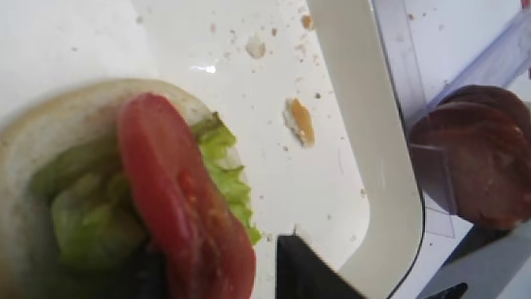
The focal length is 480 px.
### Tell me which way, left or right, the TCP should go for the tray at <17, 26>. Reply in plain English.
The side of the gripper that the tray at <17, 26> is on is the left.

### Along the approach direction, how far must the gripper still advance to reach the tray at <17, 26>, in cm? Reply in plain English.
In the gripper's forward direction, the gap from the tips to the tray at <17, 26> measures 3.5 cm.

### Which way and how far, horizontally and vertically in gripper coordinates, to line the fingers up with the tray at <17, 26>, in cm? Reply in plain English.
To center the tray at <17, 26> on the tool axis, the gripper moves 5.7 cm to the left and 5.6 cm up.

